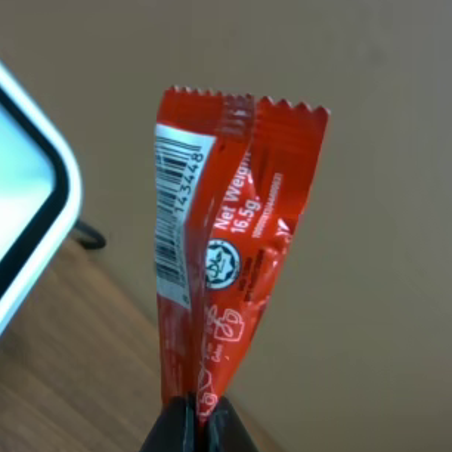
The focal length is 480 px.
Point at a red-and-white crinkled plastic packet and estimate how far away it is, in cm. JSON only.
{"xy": [238, 142], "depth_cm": 7.8}
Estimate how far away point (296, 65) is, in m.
0.23
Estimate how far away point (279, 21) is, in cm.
22.0
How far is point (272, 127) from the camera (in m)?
0.08
